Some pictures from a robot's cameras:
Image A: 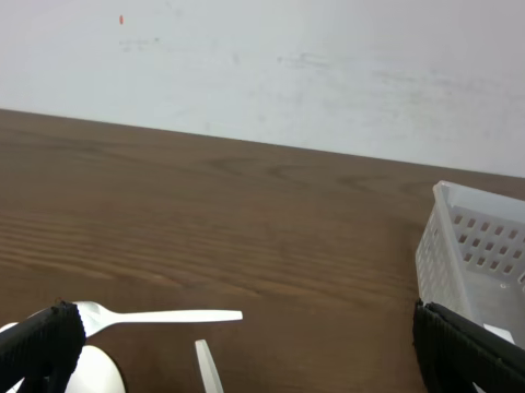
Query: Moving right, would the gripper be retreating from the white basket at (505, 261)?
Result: nope
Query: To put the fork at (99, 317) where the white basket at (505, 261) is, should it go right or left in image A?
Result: right
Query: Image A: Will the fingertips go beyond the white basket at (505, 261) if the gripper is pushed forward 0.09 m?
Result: nope
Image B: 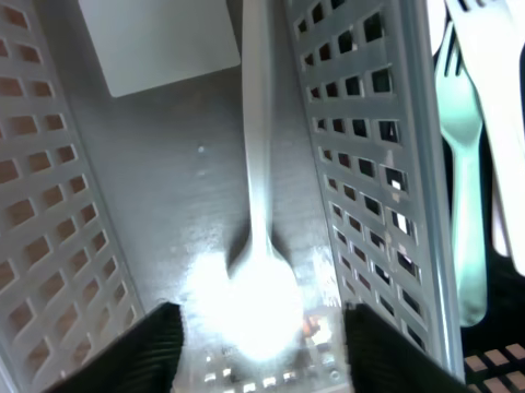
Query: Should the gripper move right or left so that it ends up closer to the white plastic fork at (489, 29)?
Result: right
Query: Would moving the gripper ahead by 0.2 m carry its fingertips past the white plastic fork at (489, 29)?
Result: yep
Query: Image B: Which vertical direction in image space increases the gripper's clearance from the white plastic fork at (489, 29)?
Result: down
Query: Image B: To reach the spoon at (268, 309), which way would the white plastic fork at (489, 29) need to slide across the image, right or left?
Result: left
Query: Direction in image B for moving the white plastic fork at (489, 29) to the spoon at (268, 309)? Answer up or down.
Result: down
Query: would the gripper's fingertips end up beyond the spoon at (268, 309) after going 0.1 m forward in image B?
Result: yep
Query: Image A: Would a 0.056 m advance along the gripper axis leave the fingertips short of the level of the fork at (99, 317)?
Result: yep
